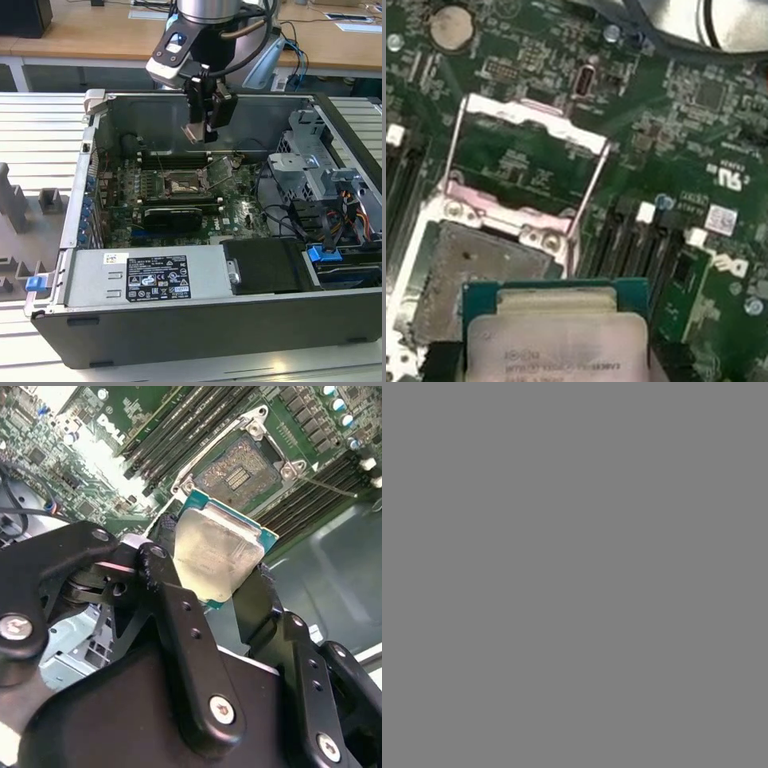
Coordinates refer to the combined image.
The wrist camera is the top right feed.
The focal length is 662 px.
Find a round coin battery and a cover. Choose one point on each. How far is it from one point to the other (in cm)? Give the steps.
Round coin battery: pixel (449, 24), depth: about 30.1 cm
Cover: pixel (541, 122), depth: about 30.4 cm
Gap across the image: about 6.1 cm
Depth gap = 30.4 - 30.1 = 0.3 cm
Distance = sqrt(gap across the image^2 + depth gap^2) = sqrt(6.1^2 + 0.3^2) = 6.1 cm
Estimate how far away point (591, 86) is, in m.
0.30
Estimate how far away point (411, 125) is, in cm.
30.5
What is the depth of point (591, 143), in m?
0.30
